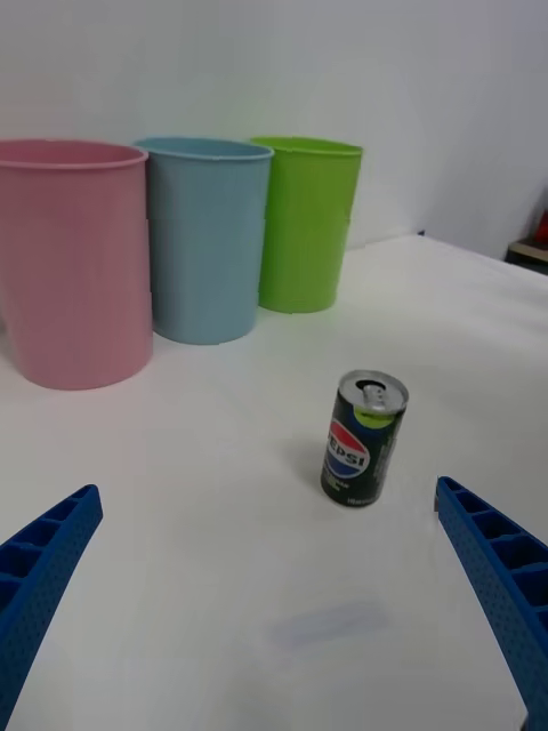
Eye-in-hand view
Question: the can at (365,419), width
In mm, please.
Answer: 48 millimetres

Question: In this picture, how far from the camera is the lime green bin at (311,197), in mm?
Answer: 581 millimetres

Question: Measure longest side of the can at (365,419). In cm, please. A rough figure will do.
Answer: 11 centimetres

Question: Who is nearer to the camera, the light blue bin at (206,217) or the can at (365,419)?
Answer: the can

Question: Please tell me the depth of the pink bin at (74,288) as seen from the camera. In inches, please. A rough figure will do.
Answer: 17 inches

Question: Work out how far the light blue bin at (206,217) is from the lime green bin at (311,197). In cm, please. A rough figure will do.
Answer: 16 centimetres

